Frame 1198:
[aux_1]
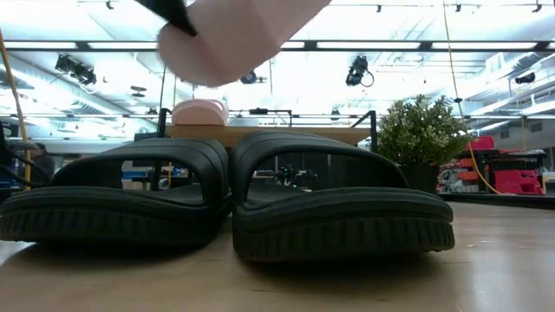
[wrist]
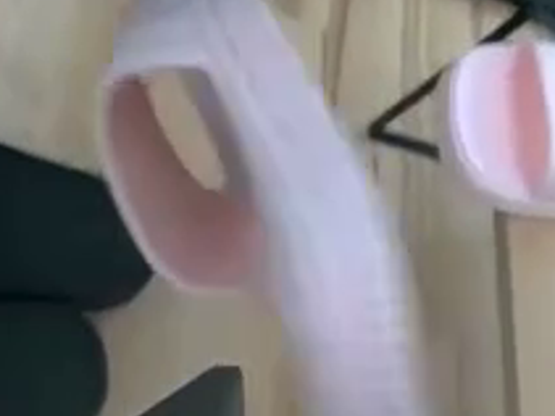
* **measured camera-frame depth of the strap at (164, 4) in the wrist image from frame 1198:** 30 cm
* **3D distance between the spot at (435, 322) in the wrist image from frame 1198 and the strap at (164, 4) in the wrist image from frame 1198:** 37 cm
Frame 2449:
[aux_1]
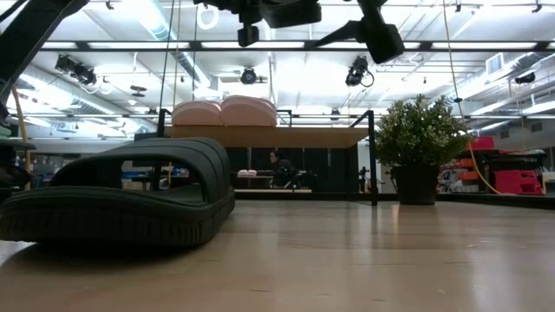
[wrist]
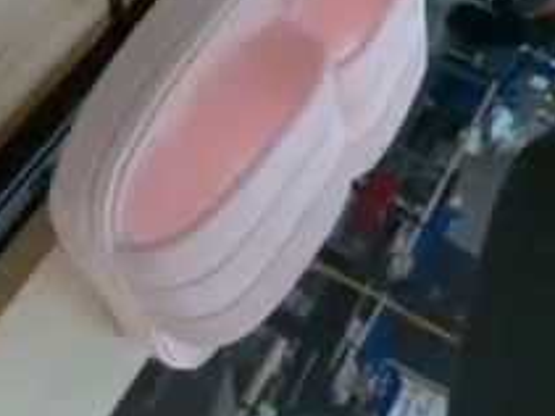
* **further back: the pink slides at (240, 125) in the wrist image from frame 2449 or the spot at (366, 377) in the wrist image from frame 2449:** The spot at (366, 377) in the wrist image from frame 2449
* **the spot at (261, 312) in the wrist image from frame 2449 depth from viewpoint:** 30 cm
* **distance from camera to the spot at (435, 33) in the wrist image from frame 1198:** 71 cm
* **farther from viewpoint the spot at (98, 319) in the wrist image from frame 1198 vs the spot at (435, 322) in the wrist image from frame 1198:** The spot at (435, 322) in the wrist image from frame 1198
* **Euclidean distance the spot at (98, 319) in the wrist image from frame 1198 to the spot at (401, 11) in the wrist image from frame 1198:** 37 cm
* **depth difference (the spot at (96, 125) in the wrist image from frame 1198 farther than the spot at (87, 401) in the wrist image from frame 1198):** 7 cm
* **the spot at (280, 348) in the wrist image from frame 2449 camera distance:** 274 cm
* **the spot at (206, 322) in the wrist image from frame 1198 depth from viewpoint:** 52 cm
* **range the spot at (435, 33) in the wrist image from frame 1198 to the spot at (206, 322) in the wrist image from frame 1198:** 33 cm
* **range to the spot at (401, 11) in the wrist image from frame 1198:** 70 cm
